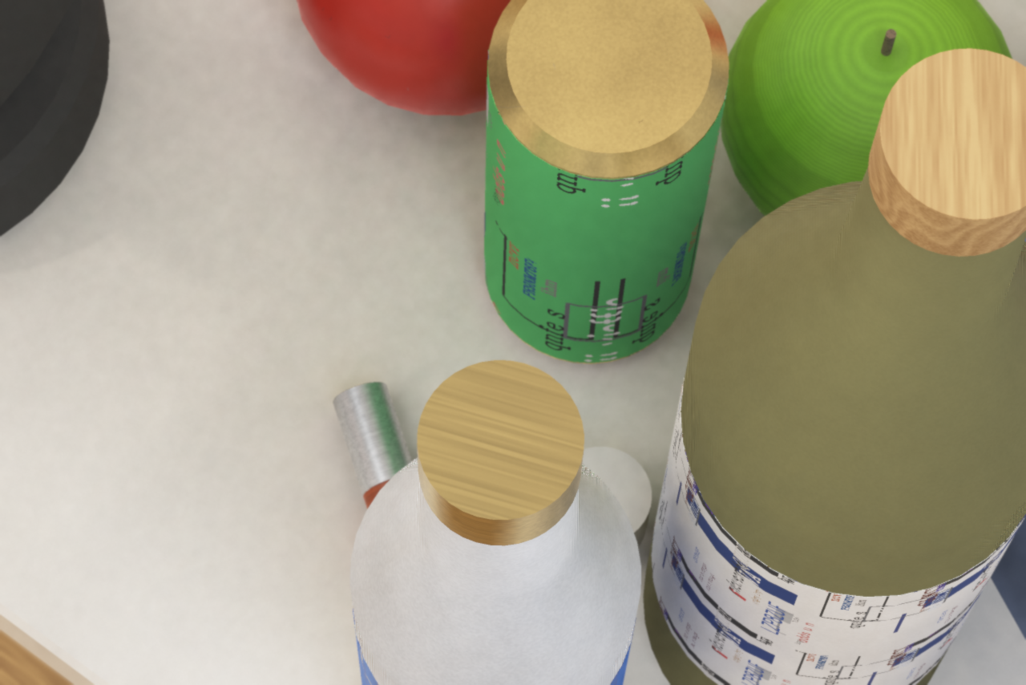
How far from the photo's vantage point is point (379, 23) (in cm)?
80.9

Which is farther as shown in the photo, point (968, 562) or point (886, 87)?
point (886, 87)

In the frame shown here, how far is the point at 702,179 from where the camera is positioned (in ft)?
2.475

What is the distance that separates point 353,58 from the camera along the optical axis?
822 millimetres

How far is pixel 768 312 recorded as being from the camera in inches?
24.42

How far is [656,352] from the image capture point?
844 mm

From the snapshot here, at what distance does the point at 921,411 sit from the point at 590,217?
15.4 centimetres

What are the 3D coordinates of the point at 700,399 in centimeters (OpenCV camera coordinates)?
(3.6, 1.1, 64.4)

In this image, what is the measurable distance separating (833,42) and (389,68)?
109 millimetres

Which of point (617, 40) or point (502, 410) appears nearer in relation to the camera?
point (502, 410)

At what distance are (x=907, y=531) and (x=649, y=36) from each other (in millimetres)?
147

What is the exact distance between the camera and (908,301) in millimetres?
574

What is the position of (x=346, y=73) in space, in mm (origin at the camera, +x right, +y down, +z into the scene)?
(-42, -67, 831)

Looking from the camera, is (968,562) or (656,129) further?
(656,129)

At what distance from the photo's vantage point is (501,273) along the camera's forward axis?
0.812 m

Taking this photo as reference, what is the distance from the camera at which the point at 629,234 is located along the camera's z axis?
75.4cm

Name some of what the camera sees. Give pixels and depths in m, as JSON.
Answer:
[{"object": "can", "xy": [599, 168], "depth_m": 0.719}]
